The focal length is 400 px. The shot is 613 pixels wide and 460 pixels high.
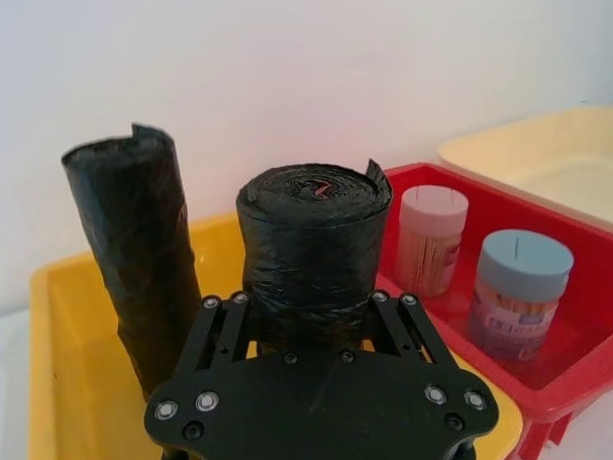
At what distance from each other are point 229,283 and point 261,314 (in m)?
0.22

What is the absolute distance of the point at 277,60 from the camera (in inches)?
13.55

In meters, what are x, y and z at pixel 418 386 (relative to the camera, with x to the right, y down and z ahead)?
(0.031, 0.044, 0.111)

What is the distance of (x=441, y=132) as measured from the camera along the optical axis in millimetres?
504

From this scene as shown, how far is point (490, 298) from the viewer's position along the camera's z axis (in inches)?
10.23

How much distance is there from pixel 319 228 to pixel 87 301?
25.3cm

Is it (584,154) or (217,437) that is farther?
(584,154)

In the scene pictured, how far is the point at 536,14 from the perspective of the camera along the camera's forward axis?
49.6 cm

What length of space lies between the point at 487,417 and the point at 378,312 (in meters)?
0.06

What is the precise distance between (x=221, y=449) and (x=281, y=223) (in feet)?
0.20

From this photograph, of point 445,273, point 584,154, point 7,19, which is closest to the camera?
point 7,19

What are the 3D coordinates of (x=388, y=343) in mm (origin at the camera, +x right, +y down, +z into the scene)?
(29, 41, 144)

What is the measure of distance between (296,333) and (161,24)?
0.860 ft

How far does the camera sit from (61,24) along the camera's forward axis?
265 mm

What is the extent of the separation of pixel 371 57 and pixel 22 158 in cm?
32.0

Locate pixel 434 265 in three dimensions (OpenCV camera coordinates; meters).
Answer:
(0.103, 0.028, 0.320)

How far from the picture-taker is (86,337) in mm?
302

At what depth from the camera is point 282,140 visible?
1.251ft

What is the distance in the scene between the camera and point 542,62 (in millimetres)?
545

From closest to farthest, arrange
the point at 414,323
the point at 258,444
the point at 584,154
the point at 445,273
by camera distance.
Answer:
the point at 258,444 < the point at 414,323 < the point at 445,273 < the point at 584,154

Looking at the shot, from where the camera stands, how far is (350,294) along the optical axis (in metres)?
0.14

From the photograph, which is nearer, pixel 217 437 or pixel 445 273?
pixel 217 437
